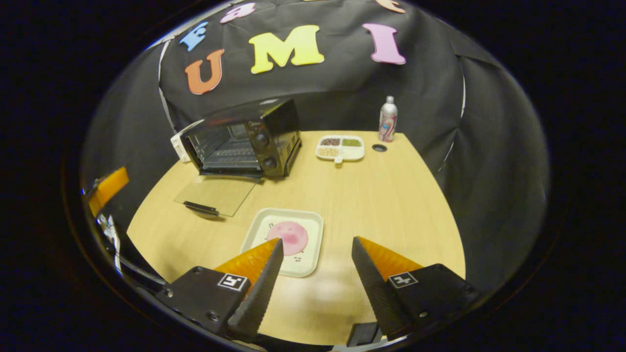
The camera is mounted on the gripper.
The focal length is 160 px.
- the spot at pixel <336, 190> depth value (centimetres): 37.3
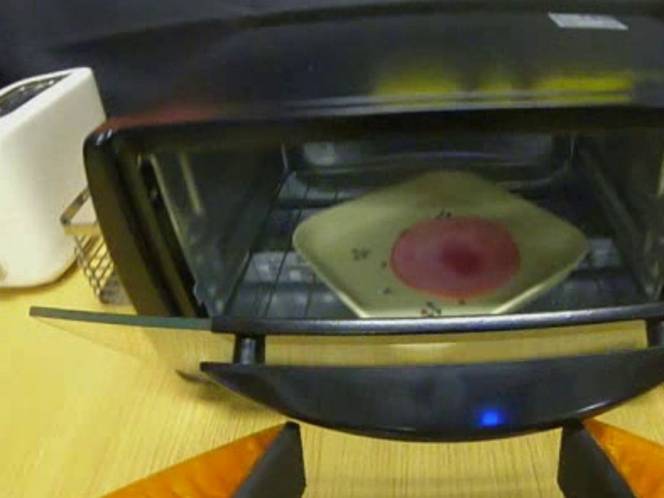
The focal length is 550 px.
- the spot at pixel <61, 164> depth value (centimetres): 43.9
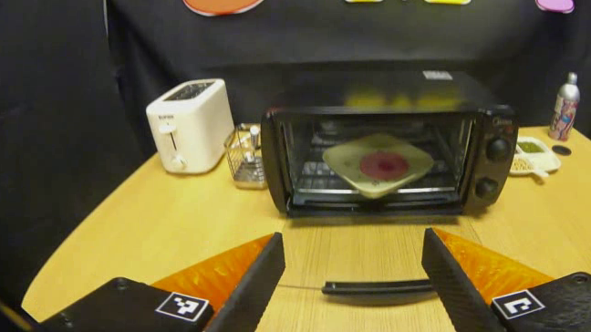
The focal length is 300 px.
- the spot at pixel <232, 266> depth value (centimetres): 12.4
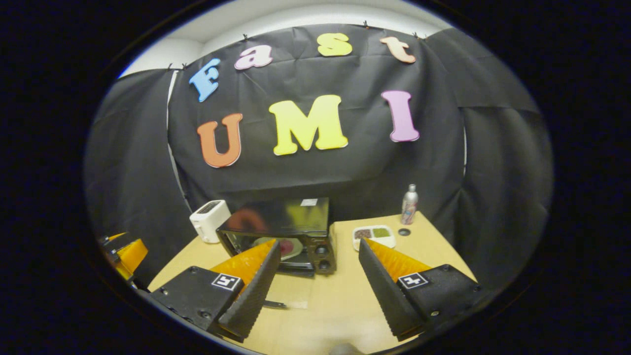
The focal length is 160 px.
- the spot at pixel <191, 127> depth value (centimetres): 65.9
